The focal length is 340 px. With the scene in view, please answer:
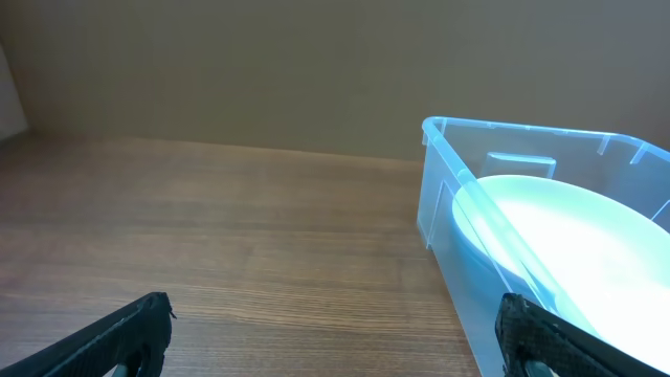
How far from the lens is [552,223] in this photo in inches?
14.91

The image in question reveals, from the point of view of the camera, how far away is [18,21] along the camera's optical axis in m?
0.510

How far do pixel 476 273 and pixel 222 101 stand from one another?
47.9 cm

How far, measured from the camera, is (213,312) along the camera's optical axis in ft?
0.970

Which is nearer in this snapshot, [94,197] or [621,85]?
[94,197]

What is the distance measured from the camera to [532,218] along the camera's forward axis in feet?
1.257

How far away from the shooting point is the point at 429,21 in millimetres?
507

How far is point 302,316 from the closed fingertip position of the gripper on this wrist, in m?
0.222

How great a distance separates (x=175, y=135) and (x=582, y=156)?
2.055ft

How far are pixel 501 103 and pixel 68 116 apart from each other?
2.449 ft

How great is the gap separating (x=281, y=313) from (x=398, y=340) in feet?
0.343

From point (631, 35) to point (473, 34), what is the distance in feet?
0.803

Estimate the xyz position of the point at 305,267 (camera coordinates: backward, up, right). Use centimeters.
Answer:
(-35.7, -8.2, -3.2)

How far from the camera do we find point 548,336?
73mm

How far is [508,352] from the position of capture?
8.9 cm

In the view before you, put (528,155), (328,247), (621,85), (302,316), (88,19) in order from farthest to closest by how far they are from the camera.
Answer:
(621,85), (88,19), (528,155), (328,247), (302,316)

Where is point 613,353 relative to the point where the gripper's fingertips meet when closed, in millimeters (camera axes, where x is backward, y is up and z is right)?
(34, 4, 52)

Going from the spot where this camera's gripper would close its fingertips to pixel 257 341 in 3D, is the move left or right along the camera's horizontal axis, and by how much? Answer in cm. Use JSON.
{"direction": "left", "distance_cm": 6.3}

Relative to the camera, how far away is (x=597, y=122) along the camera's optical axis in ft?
1.941

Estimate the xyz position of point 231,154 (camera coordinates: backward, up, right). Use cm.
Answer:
(-57.9, 5.9, -17.7)

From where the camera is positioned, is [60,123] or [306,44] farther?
[60,123]

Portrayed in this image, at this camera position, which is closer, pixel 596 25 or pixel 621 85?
pixel 596 25

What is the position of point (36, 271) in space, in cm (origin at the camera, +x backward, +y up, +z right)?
(-31.9, -7.8, -28.4)

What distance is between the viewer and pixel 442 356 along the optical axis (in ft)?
0.915

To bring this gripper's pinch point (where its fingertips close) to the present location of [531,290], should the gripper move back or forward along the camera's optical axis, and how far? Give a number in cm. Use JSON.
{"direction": "forward", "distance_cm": 8.2}

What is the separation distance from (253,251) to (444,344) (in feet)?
0.689

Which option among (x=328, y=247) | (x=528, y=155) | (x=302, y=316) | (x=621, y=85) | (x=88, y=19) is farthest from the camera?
(x=621, y=85)
